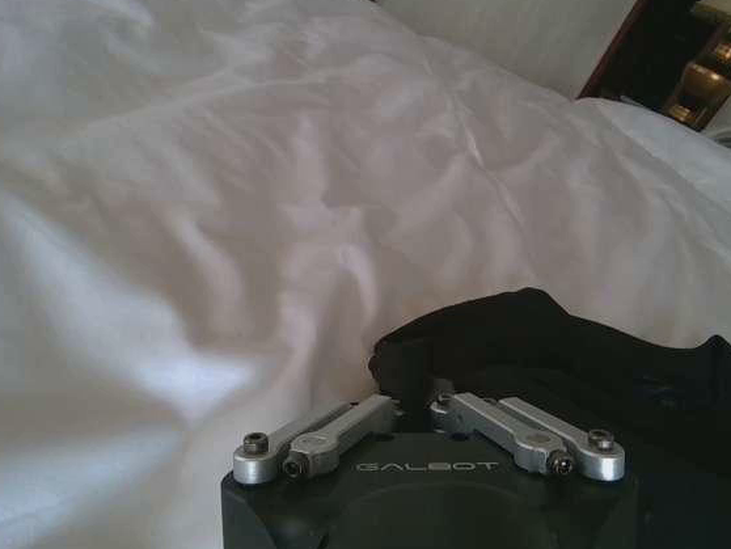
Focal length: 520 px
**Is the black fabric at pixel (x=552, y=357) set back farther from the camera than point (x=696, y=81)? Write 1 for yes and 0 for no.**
0

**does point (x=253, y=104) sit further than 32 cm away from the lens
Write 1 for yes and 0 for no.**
1

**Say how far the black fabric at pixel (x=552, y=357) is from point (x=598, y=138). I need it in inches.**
about 32.9 in

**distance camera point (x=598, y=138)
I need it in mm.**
about 997 mm

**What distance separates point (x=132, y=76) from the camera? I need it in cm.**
about 39.9 cm

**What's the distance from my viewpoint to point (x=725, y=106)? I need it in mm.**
about 2246 mm

